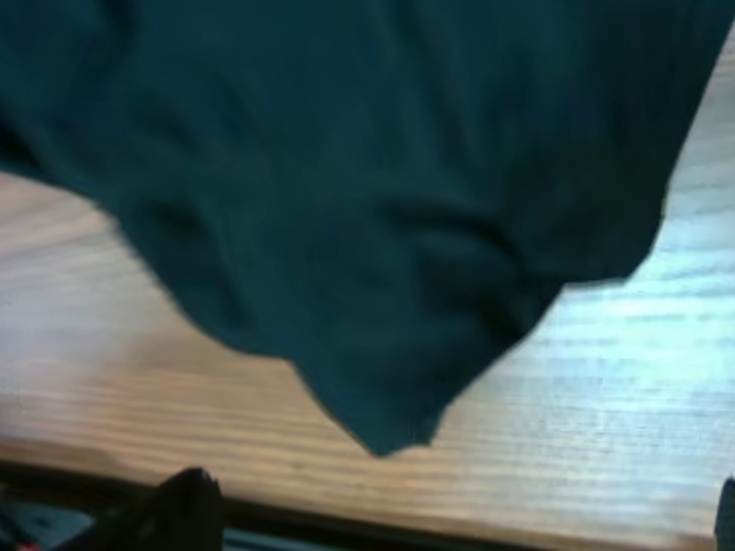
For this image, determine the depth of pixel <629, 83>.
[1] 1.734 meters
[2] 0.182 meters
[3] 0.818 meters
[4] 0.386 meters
2
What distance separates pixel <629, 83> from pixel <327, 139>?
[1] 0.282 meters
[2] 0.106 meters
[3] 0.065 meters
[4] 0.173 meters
2
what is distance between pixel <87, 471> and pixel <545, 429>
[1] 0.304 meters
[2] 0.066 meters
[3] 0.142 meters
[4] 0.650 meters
1
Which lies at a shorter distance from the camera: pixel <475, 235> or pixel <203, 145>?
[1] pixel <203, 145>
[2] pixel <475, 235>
2
